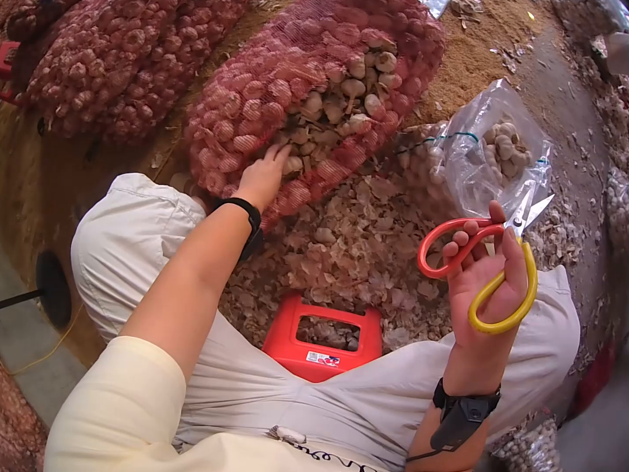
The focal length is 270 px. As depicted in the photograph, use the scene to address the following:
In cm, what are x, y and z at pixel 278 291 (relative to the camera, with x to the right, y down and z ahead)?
(-10.1, 15.9, 75.4)

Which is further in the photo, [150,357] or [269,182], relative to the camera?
[269,182]

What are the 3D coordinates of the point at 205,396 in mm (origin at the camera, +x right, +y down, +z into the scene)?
(-152, 231, 313)

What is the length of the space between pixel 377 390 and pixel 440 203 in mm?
422

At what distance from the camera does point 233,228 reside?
36.8 centimetres

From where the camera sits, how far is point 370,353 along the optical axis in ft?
1.710

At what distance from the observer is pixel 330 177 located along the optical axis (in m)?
0.575

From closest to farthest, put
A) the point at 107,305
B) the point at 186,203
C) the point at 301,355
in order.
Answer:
the point at 107,305 → the point at 301,355 → the point at 186,203

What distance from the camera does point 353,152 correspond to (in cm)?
56.0

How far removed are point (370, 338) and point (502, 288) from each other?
42.2cm

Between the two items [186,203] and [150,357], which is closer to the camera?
[150,357]

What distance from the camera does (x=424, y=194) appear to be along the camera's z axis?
0.590 meters

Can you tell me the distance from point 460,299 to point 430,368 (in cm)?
14.6

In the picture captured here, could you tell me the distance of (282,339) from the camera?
51.1 cm

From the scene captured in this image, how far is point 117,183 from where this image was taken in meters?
0.430

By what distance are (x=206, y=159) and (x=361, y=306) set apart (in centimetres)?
54.2

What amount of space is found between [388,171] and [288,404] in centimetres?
59.0

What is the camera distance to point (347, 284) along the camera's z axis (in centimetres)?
71.5

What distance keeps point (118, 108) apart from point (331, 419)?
0.904m

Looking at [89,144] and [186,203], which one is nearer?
[186,203]

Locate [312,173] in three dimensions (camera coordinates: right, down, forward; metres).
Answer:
(-0.004, -0.143, 0.604)

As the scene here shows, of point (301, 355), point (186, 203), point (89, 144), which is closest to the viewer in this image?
point (301, 355)

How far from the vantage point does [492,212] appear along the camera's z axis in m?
0.241
